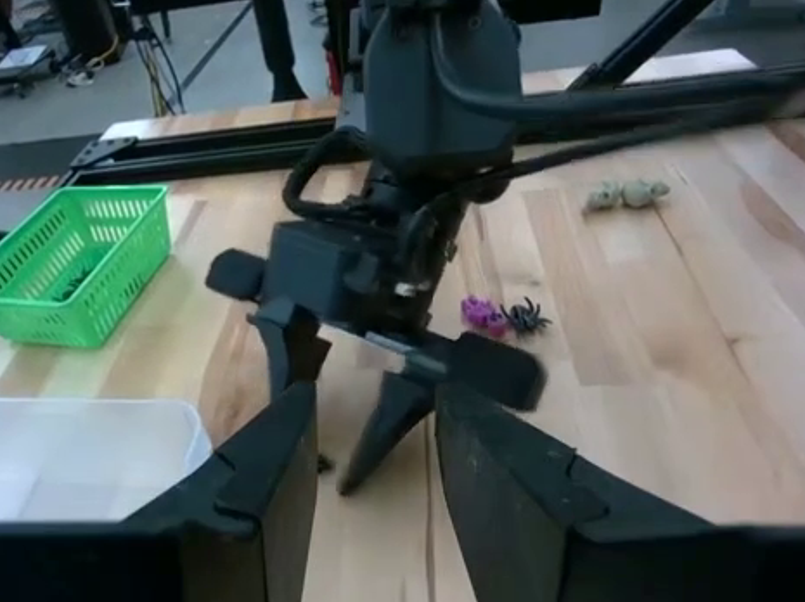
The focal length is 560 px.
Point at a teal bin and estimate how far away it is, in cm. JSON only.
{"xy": [77, 229], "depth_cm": 50.8}
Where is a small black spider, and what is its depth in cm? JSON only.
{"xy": [527, 322], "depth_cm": 35.9}
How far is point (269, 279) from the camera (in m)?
0.284
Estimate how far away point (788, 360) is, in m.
0.310
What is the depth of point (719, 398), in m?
0.299
